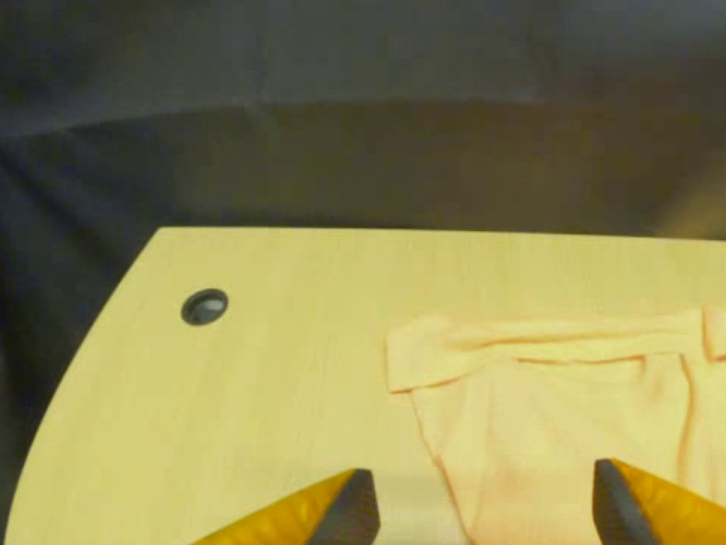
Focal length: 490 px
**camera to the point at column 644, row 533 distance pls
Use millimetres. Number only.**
89

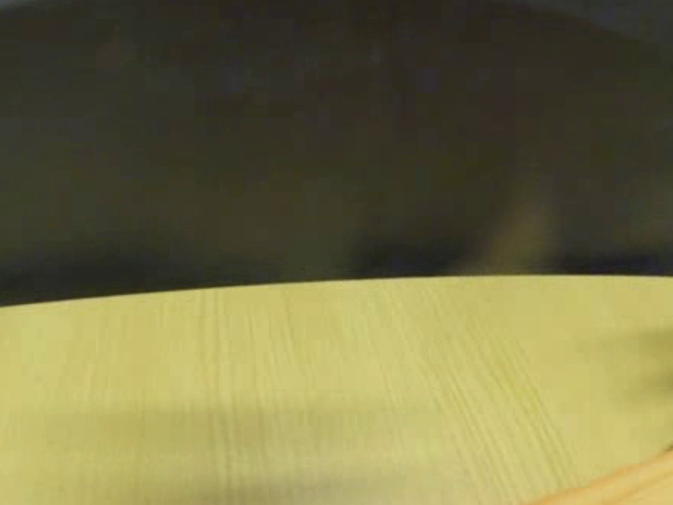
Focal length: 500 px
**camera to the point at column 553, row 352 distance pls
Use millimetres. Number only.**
297

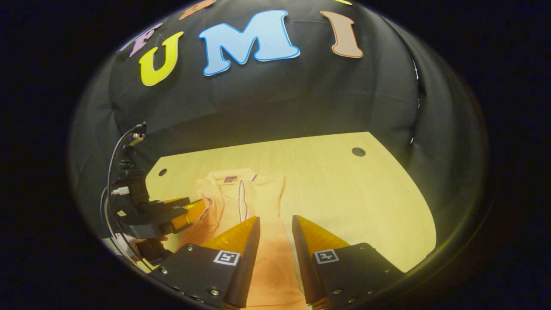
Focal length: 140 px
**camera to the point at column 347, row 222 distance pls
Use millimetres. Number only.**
238

